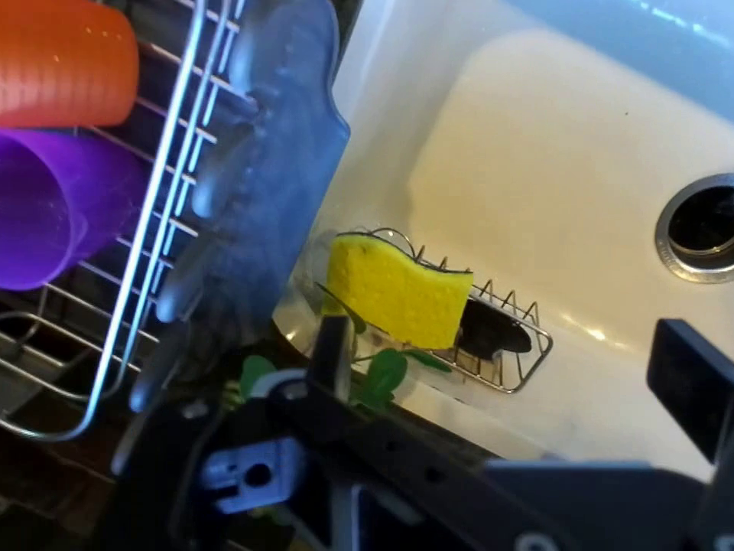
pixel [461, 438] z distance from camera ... 45.5cm
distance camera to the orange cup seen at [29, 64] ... 26.4cm
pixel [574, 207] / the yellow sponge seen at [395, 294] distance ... 23.4cm
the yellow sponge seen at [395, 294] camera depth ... 45.1cm
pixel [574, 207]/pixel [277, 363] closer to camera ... pixel [277, 363]
